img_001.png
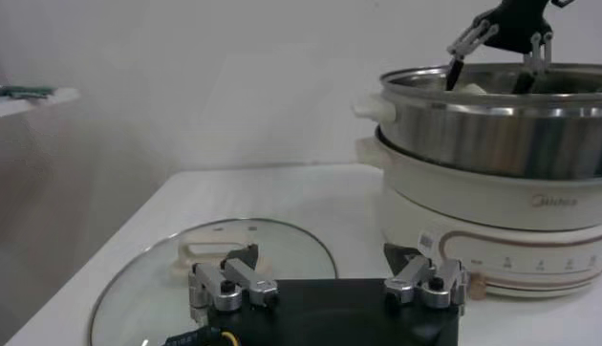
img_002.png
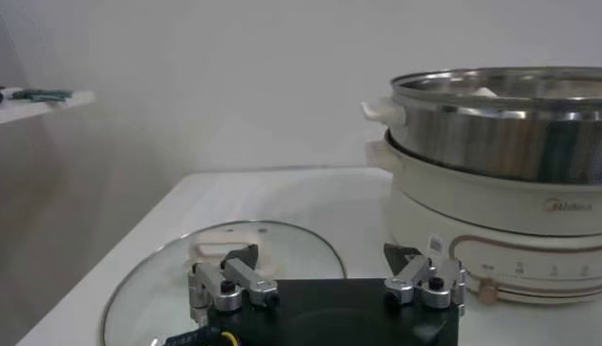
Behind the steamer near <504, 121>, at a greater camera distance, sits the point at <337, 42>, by thirty-seven centimetres.
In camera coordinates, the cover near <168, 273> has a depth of forty-two centimetres.
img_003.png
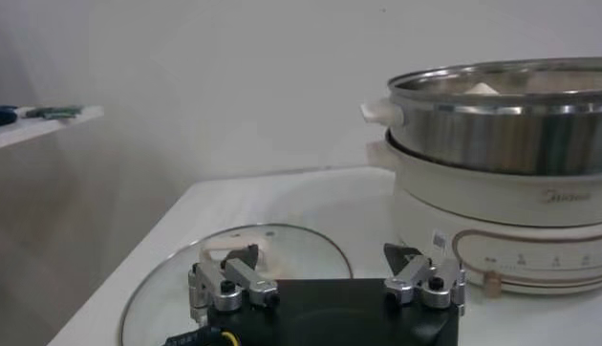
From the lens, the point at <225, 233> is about fifty-three centimetres away.
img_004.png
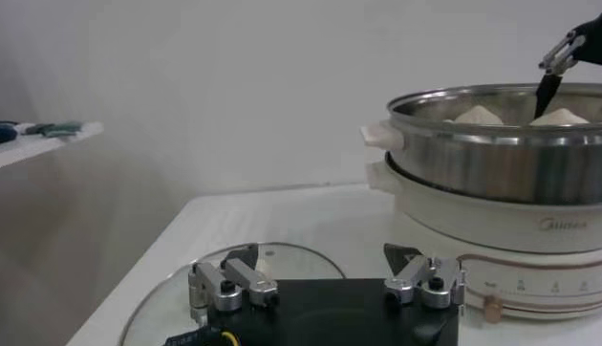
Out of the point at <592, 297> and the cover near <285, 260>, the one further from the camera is the cover near <285, 260>.
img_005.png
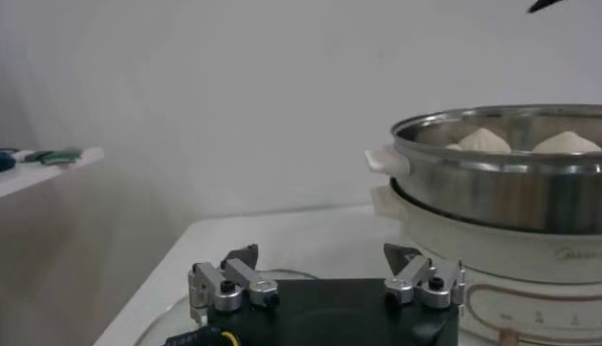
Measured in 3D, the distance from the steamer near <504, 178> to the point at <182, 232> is seventy-one centimetres.
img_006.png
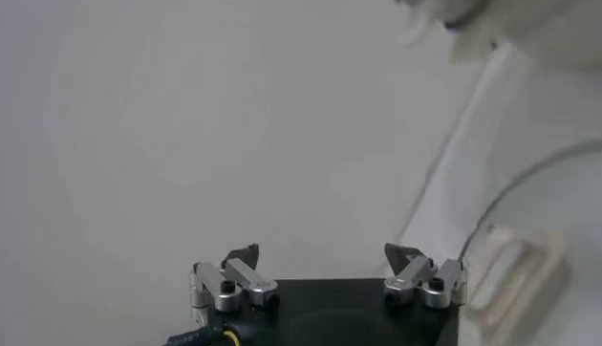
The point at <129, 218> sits sixty-nine centimetres from the camera.
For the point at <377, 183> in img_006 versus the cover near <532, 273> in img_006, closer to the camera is the cover near <532, 273> in img_006.
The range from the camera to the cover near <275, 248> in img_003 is forty-seven centimetres.
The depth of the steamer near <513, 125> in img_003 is twenty-seven centimetres.
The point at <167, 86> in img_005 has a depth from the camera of sixty-seven centimetres.
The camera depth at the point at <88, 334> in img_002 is thirty-four centimetres.
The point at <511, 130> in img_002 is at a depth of twenty-seven centimetres.
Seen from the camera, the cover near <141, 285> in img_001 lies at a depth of forty centimetres.
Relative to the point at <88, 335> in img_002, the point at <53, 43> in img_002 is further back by thirty-three centimetres.
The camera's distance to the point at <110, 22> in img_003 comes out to sixty-five centimetres.
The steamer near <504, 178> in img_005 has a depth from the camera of twenty-eight centimetres.
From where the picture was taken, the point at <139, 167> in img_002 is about seventy-seven centimetres away.
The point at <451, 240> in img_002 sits thirty-three centimetres from the camera.
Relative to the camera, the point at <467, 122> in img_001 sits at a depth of twenty-eight centimetres.
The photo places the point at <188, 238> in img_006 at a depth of sixty-nine centimetres.
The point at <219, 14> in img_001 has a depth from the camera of sixty-two centimetres.
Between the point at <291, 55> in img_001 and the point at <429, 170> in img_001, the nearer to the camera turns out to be the point at <429, 170> in img_001.
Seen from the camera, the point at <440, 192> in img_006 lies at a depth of fifty-seven centimetres.
